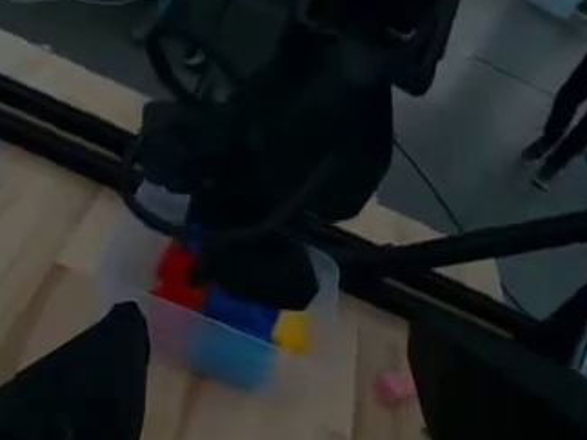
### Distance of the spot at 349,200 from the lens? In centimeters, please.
Approximately 30.0 centimeters

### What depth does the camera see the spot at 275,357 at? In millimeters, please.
Approximately 445 millimeters

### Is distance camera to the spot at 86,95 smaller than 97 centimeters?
Yes

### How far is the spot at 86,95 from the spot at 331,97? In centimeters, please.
Approximately 45.3 centimeters

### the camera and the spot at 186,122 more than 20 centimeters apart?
Yes

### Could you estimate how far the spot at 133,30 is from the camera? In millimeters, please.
Approximately 2658 millimeters

